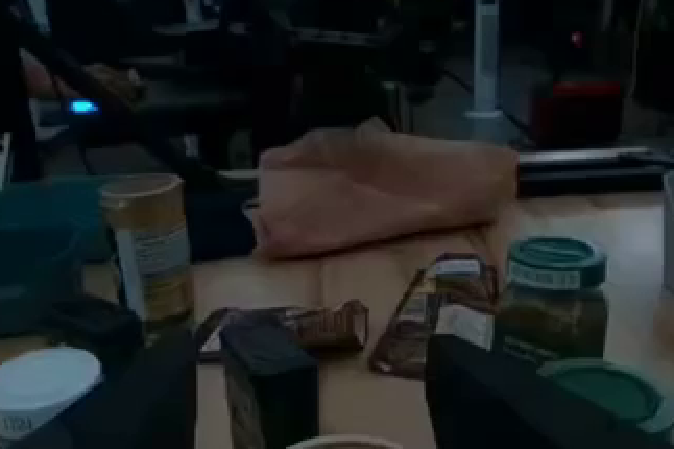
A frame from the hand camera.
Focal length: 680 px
[request] How far off are the gripper fingertips from the green-lidded jar @ x=551, y=322 in centimeters? Tell me briefly.
[reply] Around 24.4 centimetres, I'd say.
[request] How far off are the gripper fingertips from the brown packet @ x=449, y=299 in centimeters? Tell me briefly.
[reply] Around 39.5 centimetres, I'd say.
[request] How far off are the gripper fingertips from the lid @ x=551, y=262 in centimeters? Tell me briefly.
[reply] Around 24.3 centimetres, I'd say.
